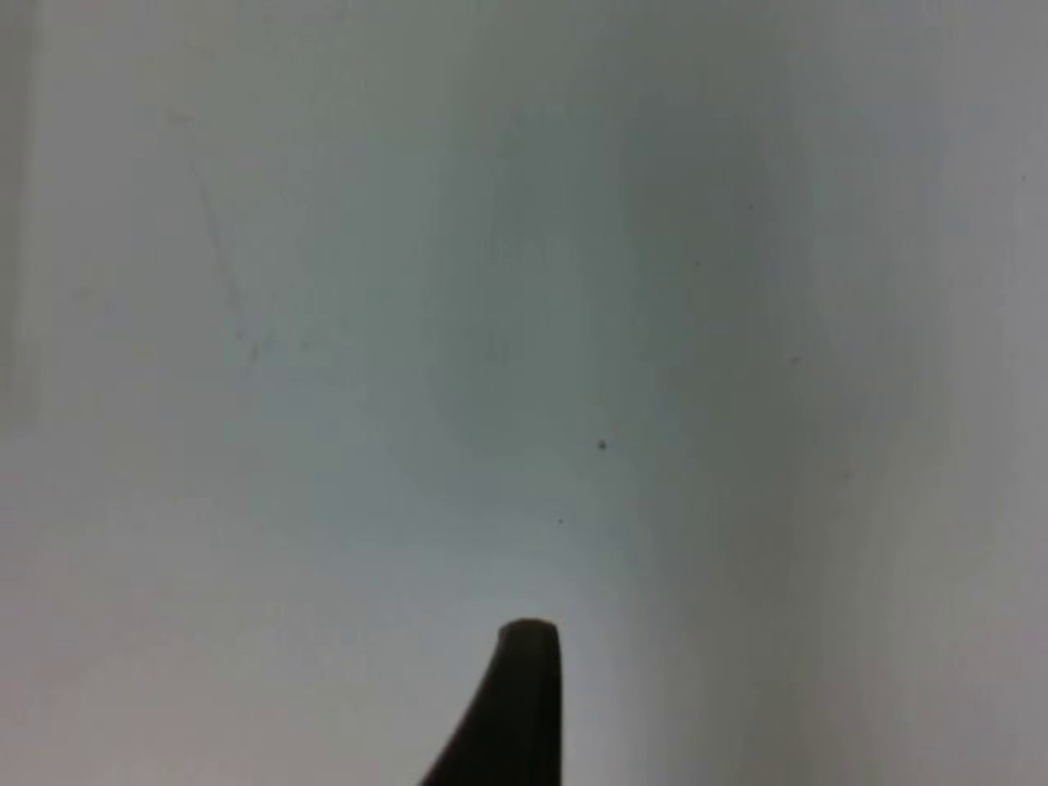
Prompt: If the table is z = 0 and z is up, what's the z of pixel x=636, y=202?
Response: 0.0 inches

